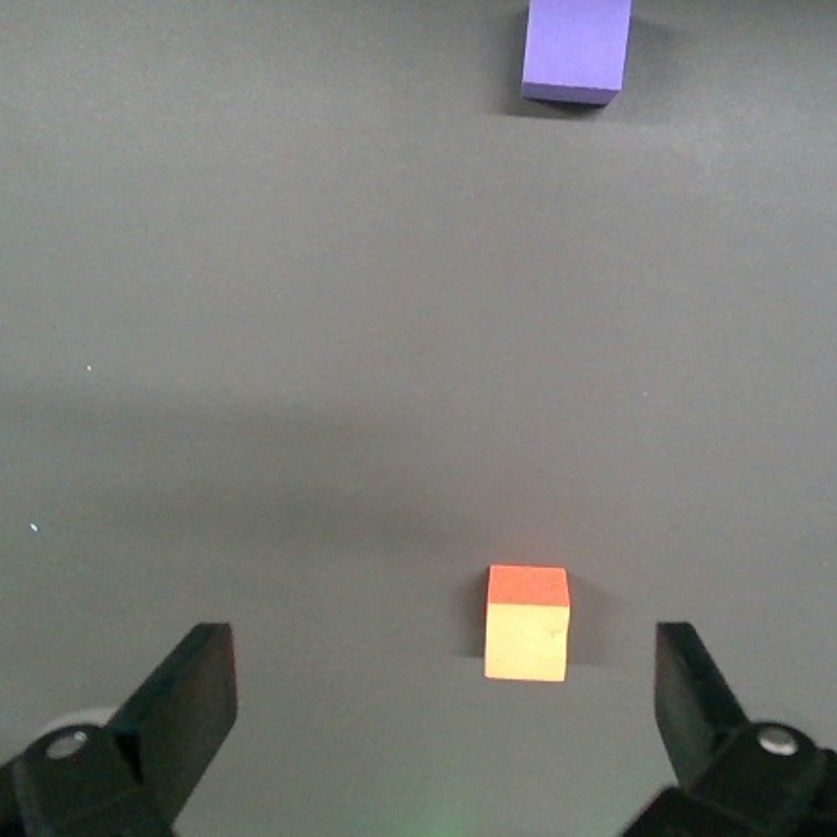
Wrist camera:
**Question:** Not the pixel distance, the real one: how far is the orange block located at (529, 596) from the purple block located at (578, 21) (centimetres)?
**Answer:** 38.8

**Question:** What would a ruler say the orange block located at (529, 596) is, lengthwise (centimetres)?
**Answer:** 8.2

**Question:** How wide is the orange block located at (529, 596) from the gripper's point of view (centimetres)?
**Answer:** 5.8

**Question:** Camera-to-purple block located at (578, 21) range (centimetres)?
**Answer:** 42.4

